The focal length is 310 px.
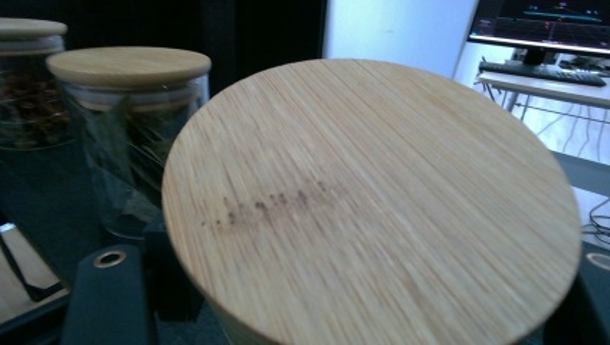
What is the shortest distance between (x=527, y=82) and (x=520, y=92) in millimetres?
72

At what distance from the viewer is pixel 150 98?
0.131 m

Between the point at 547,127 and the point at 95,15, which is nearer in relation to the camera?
the point at 95,15

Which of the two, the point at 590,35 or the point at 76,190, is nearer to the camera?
the point at 76,190

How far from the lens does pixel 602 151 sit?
1.600 meters

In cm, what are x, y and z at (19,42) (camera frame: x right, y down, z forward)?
(-18.9, -8.6, 20.7)

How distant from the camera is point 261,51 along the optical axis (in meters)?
1.511

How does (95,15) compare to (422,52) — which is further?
(422,52)

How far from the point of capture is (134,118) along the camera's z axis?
0.435 ft

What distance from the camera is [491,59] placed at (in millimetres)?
1641

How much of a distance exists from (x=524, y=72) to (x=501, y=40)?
8.88 inches

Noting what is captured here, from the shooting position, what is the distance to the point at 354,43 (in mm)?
1681

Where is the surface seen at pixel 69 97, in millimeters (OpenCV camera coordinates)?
(-102, -33, 135)

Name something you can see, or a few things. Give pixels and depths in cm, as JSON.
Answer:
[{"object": "monitor", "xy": [547, 25], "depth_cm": 133.6}]

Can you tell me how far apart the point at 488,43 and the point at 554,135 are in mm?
672

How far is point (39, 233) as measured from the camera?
0.528ft

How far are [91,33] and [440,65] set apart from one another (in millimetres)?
1471

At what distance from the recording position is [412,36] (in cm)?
152.1
